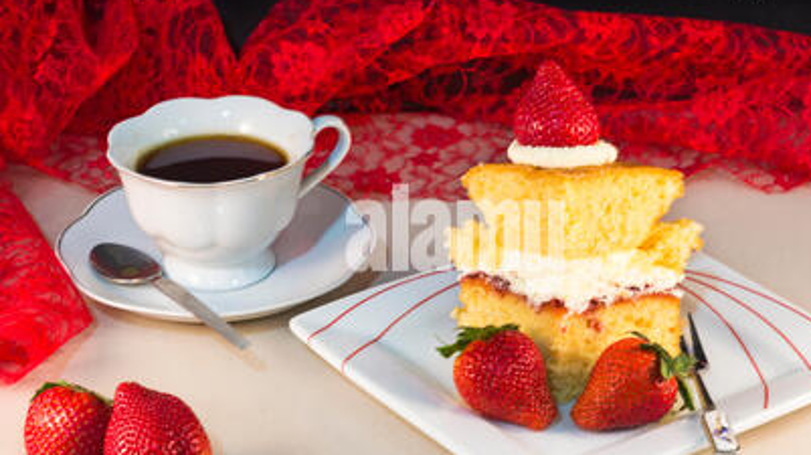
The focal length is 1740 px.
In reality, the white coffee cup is 91 millimetres wide.
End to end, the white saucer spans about 147 millimetres.
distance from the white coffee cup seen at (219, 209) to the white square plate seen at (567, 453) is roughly 203 millimetres
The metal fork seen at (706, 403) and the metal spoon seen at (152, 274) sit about 266 millimetres from each other.
